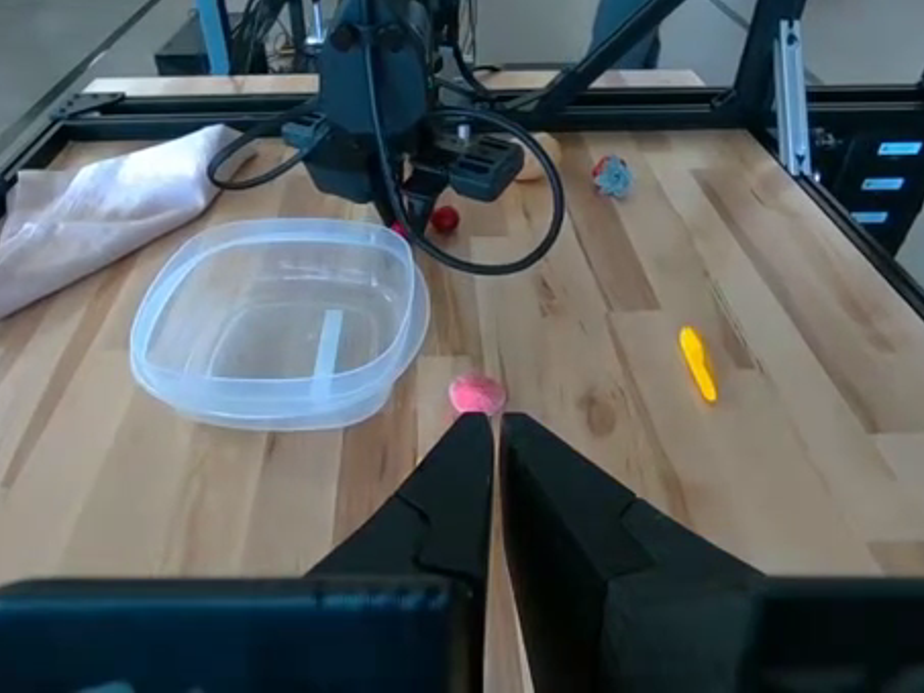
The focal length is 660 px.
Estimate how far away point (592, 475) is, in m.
0.081
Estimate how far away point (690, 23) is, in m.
3.433
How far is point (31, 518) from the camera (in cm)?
34.3
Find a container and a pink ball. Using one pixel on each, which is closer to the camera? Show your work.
Container: at (280, 325), depth ≈ 46.4 cm
Pink ball: at (478, 396), depth ≈ 40.4 cm
Comparison: 40.4 < 46.4
Closer to the camera: pink ball
